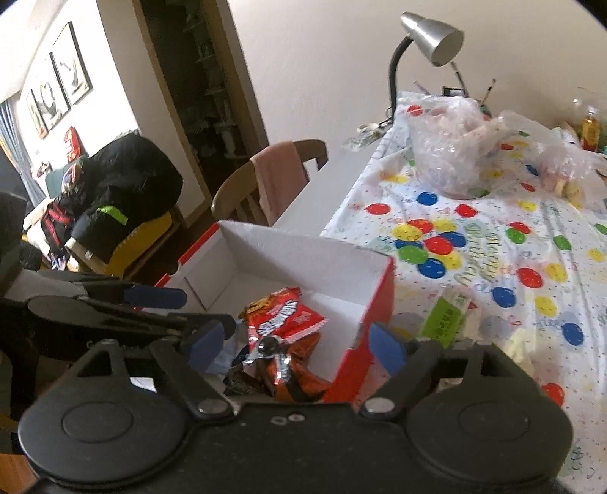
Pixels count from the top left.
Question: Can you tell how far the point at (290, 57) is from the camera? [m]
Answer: 0.902 m

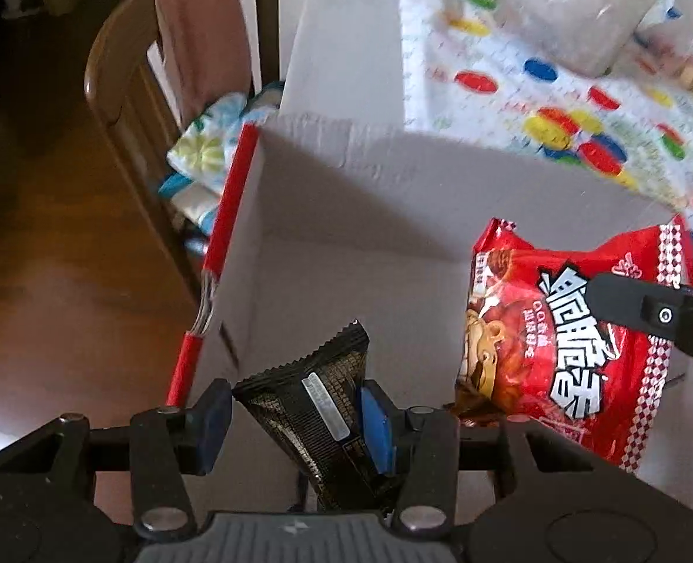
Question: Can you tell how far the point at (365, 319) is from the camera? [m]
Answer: 0.283 m

